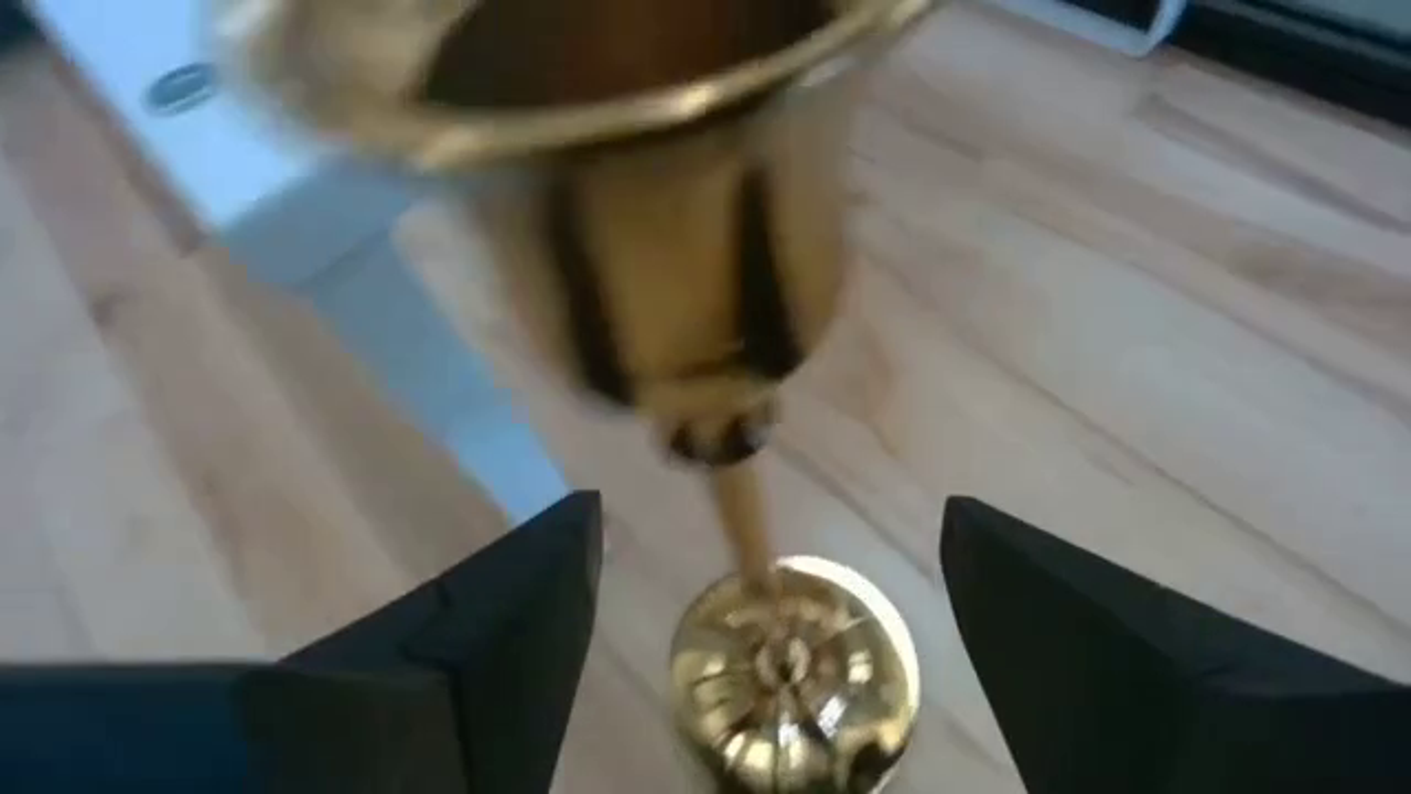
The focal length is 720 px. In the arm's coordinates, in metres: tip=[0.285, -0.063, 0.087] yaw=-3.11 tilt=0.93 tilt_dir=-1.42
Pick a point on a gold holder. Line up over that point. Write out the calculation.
Gold holder: pixel (759, 629)
Going straight down, the gripper lands at: (803, 659)
Offset right in the image: about -0.012 m
Offset up in the image: about 0.009 m
Image right, in the arm's axes = (cos(yaw), sin(yaw)) = (cos(-3.11), sin(-3.11)) = (-1.000, -0.032)
Image up, in the arm's axes = (-sin(yaw), cos(yaw)) = (0.032, -1.000)
Move = offset right * image right + offset up * image up = -0.012 * (-1.000, -0.032) + 0.009 * (0.032, -1.000) = (0.012, -0.009) m
New position = tip + move = (0.285, -0.063) + (0.012, -0.009) = (0.297, -0.072) m
Distance to move = sqrt(0.012^2 + (-0.009)^2) = 0.015 m
Lined up to begin with (within 0.02 m)? 0.015 < 0.02, so yes
